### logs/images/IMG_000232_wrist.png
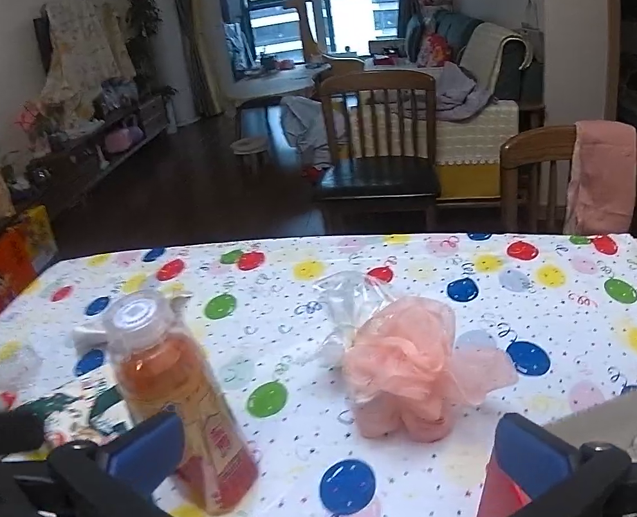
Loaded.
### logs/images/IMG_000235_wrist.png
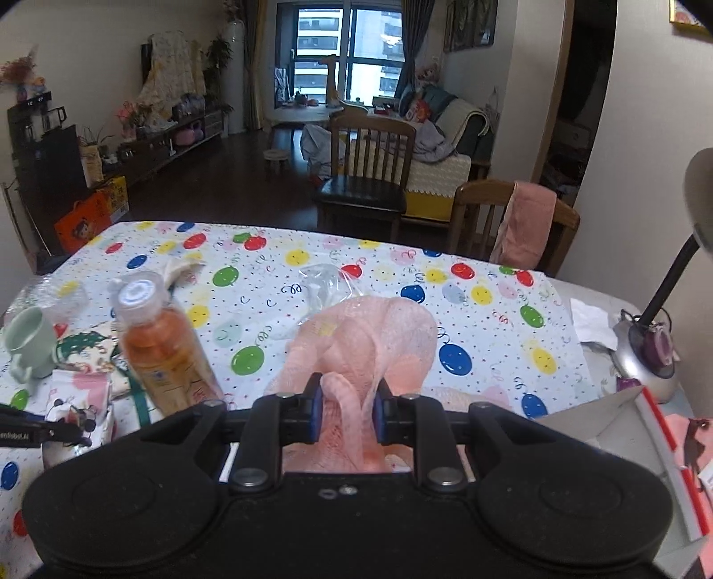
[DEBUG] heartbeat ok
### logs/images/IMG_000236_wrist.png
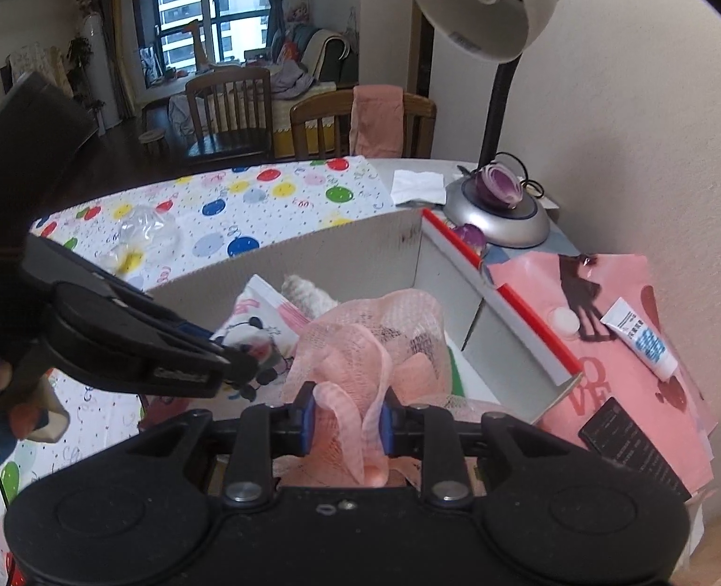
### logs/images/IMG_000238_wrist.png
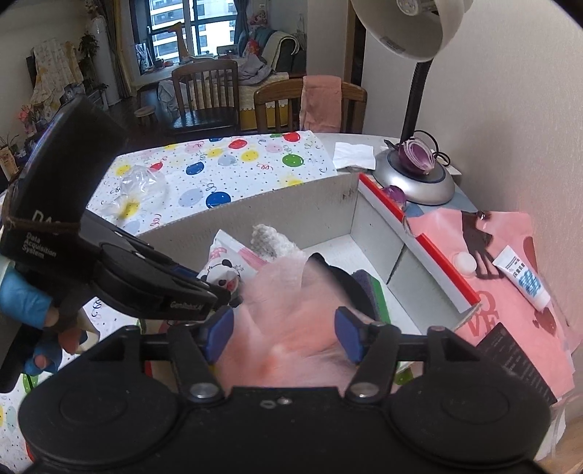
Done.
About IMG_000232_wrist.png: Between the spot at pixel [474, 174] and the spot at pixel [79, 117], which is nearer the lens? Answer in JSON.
{"result": "spot at pixel [474, 174]"}

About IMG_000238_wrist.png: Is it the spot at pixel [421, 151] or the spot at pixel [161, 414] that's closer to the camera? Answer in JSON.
{"result": "spot at pixel [161, 414]"}

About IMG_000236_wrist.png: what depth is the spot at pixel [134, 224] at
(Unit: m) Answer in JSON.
{"result_m": 0.45}

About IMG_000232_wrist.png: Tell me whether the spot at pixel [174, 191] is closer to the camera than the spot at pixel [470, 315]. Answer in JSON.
{"result": false}

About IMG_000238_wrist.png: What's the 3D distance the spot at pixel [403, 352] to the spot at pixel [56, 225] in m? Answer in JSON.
{"result_m": 0.15}

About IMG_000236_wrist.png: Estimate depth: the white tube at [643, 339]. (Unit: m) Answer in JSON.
{"result_m": 0.31}

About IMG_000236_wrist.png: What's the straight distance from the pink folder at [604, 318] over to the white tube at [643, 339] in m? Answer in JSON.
{"result_m": 0.06}

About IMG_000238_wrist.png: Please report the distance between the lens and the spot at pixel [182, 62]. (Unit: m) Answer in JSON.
{"result_m": 3.09}

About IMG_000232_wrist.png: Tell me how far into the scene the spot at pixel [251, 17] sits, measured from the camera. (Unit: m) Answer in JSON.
{"result_m": 4.51}

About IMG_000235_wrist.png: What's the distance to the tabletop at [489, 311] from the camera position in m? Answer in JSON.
{"result_m": 0.47}

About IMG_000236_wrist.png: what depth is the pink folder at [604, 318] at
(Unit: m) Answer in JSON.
{"result_m": 0.35}

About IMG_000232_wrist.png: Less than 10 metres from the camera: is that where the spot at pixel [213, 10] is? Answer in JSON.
{"result": true}

